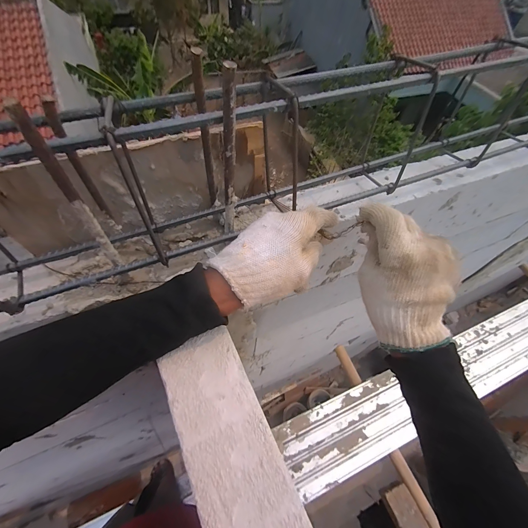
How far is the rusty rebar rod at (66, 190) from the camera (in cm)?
20.4
